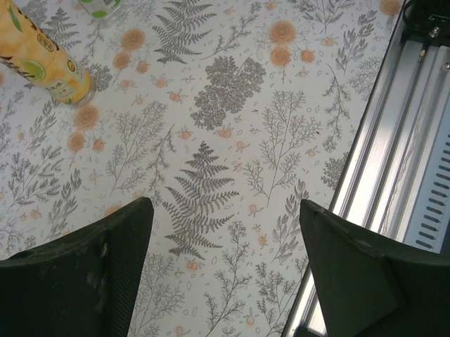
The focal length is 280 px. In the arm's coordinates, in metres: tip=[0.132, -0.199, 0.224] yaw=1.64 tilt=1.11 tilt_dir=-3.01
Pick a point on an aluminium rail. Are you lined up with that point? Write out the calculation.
Aluminium rail: at (394, 154)
Spot straight below the gripper: (248, 223)
Gap right in the image ≈ 0.190 m
Gap up in the image ≈ 0.086 m
Image right, in the arm's axes = (cos(yaw), sin(yaw)) = (cos(1.64), sin(1.64)) = (-0.069, 0.998)
Image up, in the arm's axes = (-sin(yaw), cos(yaw)) = (-0.998, -0.069)
Move = gap right · image right + gap up · image up = 0.190 · (-0.069, 0.998) + 0.086 · (-0.998, -0.069) = (-0.099, 0.184) m
Target = tip + move = (0.132, -0.199) + (-0.099, 0.184) = (0.033, -0.015) m
Length of the move = √((-0.099)² + 0.184²) = 0.209 m
Lined up (within 0.02 m)? 0.209 ≥ 0.02, so no
